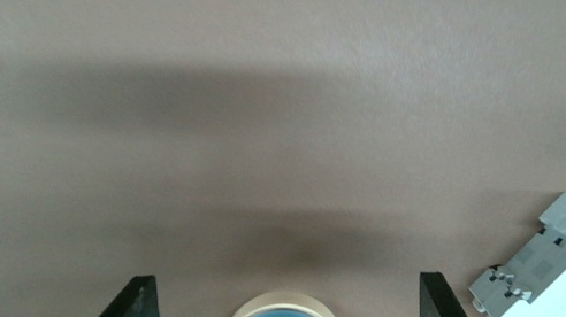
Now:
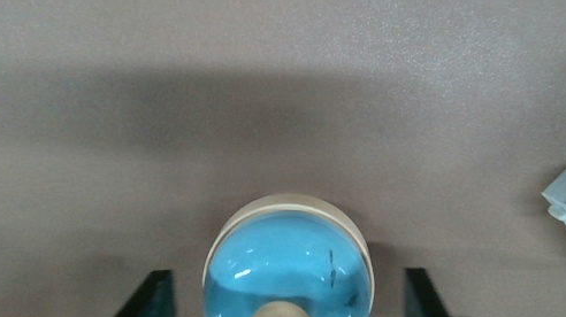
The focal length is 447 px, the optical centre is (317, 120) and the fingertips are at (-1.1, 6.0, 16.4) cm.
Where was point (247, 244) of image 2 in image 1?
out of view
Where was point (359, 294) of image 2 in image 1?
out of view
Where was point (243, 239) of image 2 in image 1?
out of view
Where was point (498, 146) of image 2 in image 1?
[436, 249]
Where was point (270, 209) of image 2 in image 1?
[271, 307]
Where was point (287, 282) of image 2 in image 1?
out of view
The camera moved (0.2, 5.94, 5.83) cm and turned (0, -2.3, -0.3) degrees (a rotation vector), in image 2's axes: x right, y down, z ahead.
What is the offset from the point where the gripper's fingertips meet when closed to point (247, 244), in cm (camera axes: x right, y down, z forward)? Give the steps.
Same point in image 1: out of view, so can't triangulate
Depth: about 14.5 cm
Right of the camera = (x - centre x) * depth / focal length = (247 - 317) * 14.5 / 447 = -2.3 cm
Down from the camera = (y - centre y) * depth / focal length = (244 - 120) * 14.5 / 447 = 4.0 cm
Offset = (right, down, depth) - fingertips = (-2.3, 4.0, 14.5) - (-1.1, 6.0, 16.4) = (-1.2, -2.0, -1.9) cm
Is that point where the fingertips would close? no
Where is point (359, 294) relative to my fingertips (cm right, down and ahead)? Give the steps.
Same point in image 1: out of view, so can't triangulate
Depth: about 14.5 cm
Right of the camera = (x - centre x) * depth / focal length = (359 - 317) * 14.5 / 447 = 1.4 cm
Down from the camera = (y - centre y) * depth / focal length = (294 - 120) * 14.5 / 447 = 5.6 cm
Offset = (right, down, depth) - fingertips = (1.4, 5.6, 14.5) - (-1.1, 6.0, 16.4) = (2.5, -0.4, -1.9) cm
Is that point where the fingertips would close? maybe
